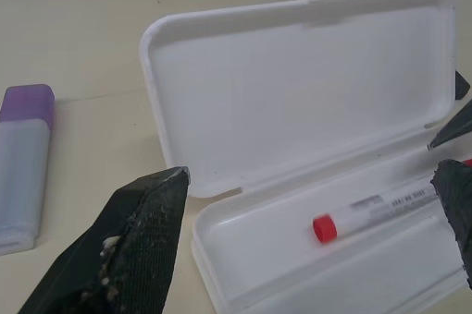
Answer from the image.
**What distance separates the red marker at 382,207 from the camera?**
22.2 centimeters

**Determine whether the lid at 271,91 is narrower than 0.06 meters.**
nope

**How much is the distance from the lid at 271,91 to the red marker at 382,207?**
9.7 centimeters

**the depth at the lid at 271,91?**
20.1 centimeters

